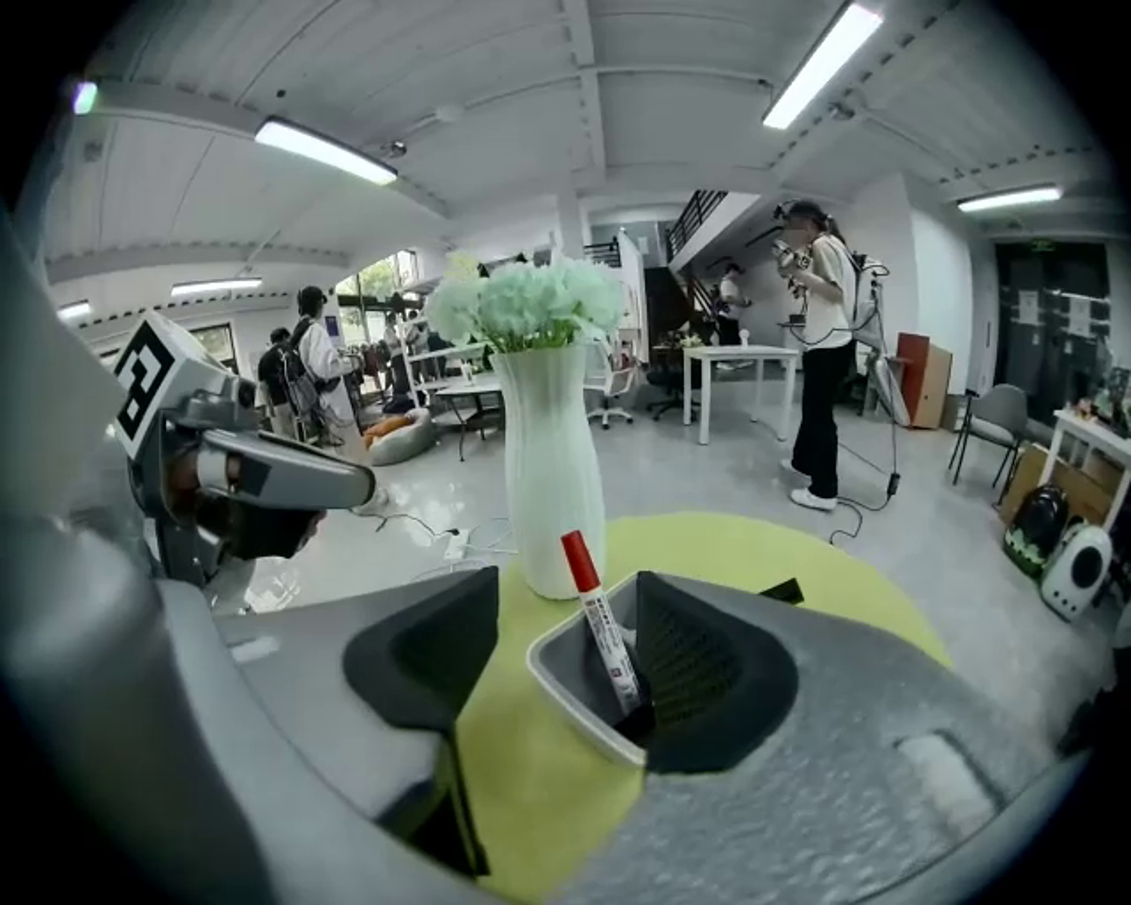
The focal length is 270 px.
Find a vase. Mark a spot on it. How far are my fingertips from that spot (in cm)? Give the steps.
Where the fingertips would meet: at (551, 572), depth ≈ 10.7 cm
Vase: at (555, 497), depth ≈ 21.5 cm
Ahead = object depth - fingertip depth = 21.5 - 10.7 = 10.8 cm
Right of the fingertips ≈ -0.3 cm
Down from the fingertips ≈ -1.2 cm
Distance = sqrt(ahead^2 + right^2 + down^2) = sqrt(10.8^2 + (-0.3)^2 + (-1.2)^2) = 10.9 cm
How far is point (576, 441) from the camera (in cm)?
21.7
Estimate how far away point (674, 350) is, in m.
2.731
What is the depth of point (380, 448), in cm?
232.9
